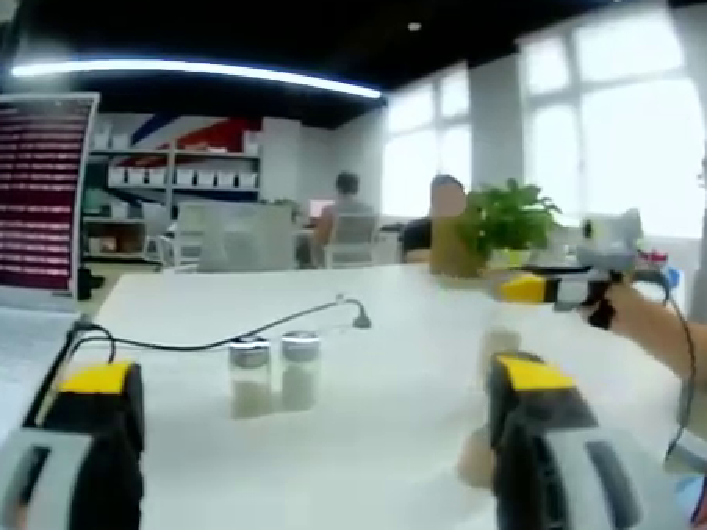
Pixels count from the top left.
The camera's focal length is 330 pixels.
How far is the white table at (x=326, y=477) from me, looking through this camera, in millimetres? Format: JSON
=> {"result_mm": 255}
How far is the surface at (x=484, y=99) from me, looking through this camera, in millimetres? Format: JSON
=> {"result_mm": 2737}
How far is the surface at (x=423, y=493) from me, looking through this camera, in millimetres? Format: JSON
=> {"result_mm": 236}
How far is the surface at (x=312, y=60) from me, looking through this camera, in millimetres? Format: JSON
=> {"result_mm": 3327}
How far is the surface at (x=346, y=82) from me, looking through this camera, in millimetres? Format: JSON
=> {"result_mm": 3832}
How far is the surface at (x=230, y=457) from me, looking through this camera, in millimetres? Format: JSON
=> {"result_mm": 263}
